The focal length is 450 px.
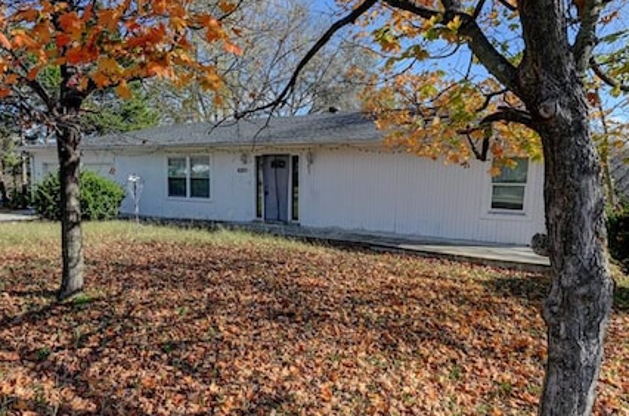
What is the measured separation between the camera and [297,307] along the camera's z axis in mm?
5588

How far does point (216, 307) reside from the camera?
543 cm

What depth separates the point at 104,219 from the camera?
1382 cm

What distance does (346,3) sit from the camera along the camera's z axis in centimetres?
543

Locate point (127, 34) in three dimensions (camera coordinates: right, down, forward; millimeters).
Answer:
(-1181, -1088, 2766)

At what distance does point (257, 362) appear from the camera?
407cm

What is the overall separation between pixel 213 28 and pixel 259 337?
10.1 ft

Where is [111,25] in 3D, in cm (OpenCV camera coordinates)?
(-123, -109, 264)

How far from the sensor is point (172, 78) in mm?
2960

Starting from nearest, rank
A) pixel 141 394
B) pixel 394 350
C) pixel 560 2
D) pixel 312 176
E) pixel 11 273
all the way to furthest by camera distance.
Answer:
1. pixel 560 2
2. pixel 141 394
3. pixel 394 350
4. pixel 11 273
5. pixel 312 176

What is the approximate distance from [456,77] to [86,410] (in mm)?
5553

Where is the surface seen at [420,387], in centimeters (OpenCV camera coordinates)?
(88, 153, 386)

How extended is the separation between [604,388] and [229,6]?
4.42m

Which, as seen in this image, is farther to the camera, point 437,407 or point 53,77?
point 53,77

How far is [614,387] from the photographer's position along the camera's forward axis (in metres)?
4.12

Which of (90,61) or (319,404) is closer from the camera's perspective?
(90,61)

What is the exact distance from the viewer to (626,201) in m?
15.5

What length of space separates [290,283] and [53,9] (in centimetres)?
469

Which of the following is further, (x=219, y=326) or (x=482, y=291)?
(x=482, y=291)

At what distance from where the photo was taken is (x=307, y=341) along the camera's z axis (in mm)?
4596

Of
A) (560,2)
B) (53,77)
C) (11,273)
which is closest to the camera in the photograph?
(560,2)

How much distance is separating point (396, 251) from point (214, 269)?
4289 millimetres

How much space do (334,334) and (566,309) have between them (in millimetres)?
2616
